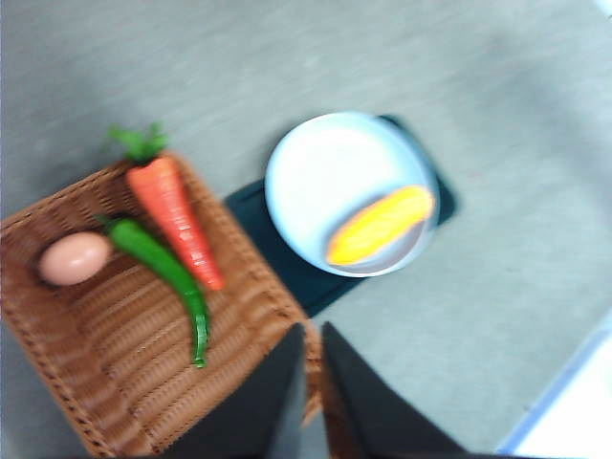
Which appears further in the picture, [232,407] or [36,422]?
[36,422]

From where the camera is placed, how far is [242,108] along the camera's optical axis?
538 mm

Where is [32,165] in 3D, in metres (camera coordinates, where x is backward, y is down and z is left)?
(-0.455, -0.067, 0.292)

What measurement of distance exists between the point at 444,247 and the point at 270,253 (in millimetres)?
218

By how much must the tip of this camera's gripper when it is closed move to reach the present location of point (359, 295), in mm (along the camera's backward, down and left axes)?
(-369, 44, -51)

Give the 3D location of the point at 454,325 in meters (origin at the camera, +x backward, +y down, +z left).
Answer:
(-0.506, 0.111, -0.164)

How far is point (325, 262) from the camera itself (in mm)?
492

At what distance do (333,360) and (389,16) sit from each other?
0.654 m

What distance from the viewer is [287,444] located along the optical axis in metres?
0.092

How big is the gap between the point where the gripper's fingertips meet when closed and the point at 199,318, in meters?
0.315

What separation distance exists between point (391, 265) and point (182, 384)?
0.250 metres

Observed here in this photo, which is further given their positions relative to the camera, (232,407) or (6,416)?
(6,416)

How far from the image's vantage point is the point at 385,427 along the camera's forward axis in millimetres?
72

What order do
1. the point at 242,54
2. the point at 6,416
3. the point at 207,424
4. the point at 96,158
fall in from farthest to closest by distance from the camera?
the point at 242,54
the point at 96,158
the point at 6,416
the point at 207,424

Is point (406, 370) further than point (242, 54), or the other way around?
point (242, 54)

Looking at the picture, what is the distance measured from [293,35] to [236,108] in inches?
5.63

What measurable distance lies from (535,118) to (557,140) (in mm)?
45

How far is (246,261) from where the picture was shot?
0.414 meters

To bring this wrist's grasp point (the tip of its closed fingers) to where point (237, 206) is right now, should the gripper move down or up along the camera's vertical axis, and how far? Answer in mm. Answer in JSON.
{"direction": "up", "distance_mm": 57}

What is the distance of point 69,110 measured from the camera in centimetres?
48.6

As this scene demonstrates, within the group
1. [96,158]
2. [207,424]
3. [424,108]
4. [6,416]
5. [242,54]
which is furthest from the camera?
[424,108]

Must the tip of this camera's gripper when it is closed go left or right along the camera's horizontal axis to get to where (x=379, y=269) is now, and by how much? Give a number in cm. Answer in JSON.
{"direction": "right", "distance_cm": 7.3}

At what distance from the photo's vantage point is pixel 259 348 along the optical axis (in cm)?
43.9

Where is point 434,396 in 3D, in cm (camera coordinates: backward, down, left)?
(-47.3, 18.1, -13.2)

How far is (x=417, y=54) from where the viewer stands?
0.632 m

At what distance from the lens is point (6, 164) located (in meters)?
0.449
